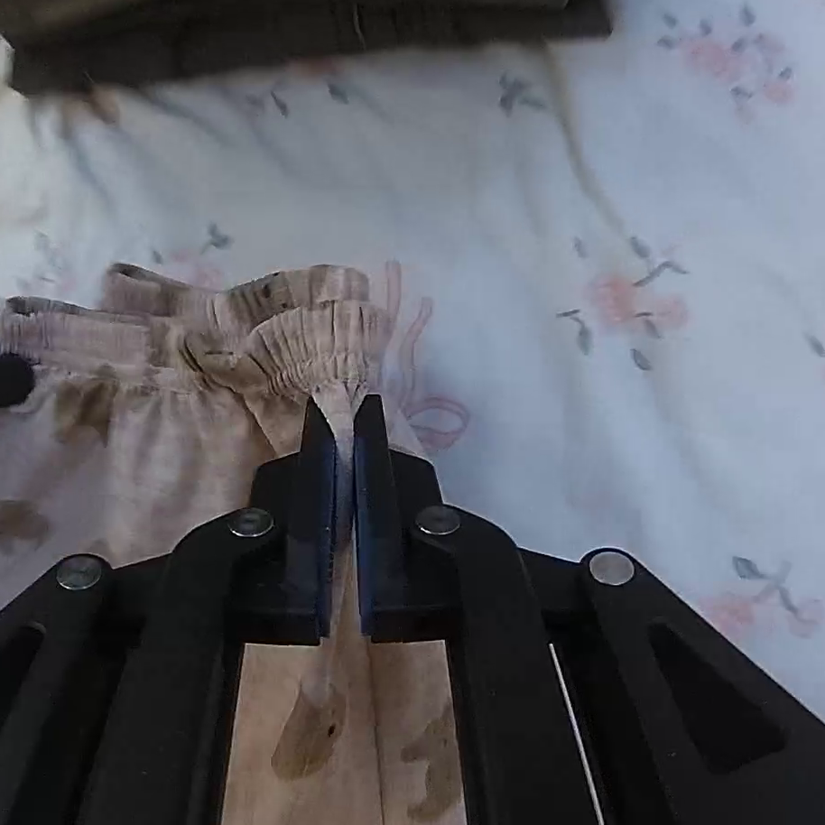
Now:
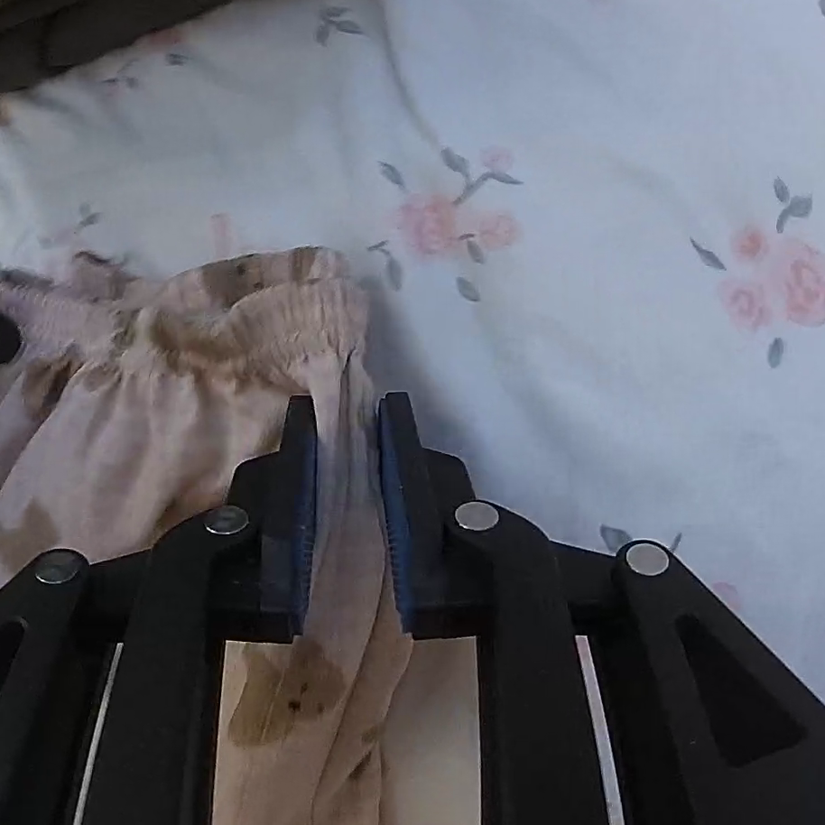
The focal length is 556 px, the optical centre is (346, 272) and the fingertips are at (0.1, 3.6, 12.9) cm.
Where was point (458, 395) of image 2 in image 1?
[631, 451]
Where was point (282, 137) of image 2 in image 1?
[463, 195]
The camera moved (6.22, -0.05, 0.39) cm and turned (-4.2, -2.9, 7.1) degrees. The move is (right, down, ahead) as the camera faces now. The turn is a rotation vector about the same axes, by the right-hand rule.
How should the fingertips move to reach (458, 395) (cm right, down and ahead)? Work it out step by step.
Same point in image 1: (631, 451)
Lens distortion: too large to triangulate
Depth ≈ 12.4 cm
Right of the camera = (x − centre x) × depth ÷ focal length = (458 − 346) × 12.4 ÷ 556 = 2.5 cm
Down from the camera = (y − centre y) × depth ÷ focal length = (395 − 272) × 12.4 ÷ 556 = 2.7 cm
Offset = (right, down, depth) − fingertips = (2.5, 2.7, 12.4) − (0.1, 3.6, 12.9) = (2.4, -0.9, -0.5) cm
Is that point where the fingertips would close? maybe
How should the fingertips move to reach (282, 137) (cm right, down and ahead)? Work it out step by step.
Same point in image 1: (463, 195)
Lens distortion: small
Without the rotation = (463, 195) rotated by (4.2, 2.9, -7.1) degrees = (481, 136)
Parallax in x = 481 − 282 = 199 px
Pixels from centre = 481 − 346 = 135 px
Depth = (focal length × move right − pixels from centre × move ahead) ÷ parallax = (556 × 6.22 − 135 × 0.39) ÷ 199 = (3458.32 − 52.65) ÷ 199 = 3405.67 ÷ 199 = 17.1 cm
Right of the camera ≈ -2.0 cm
Down from the camera ≈ -4.3 cm
Offset = (right, down, depth) − fingertips = (-2.0, -4.3, 17.1) − (0.1, 3.6, 12.9) = (-2.1, -7.9, 4.2) cm
Is that point where the fingertips would close? no
